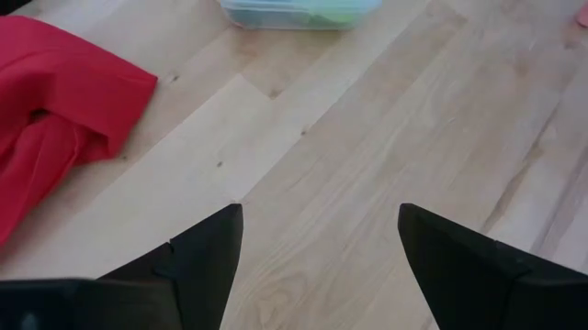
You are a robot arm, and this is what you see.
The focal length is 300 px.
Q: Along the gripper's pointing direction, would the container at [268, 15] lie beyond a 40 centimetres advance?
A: nope
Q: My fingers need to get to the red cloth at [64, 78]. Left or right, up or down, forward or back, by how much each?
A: left: 18.9 centimetres; up: 4.3 centimetres; forward: 14.0 centimetres
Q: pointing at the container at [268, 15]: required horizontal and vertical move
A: left: 3.8 centimetres; up: 9.8 centimetres
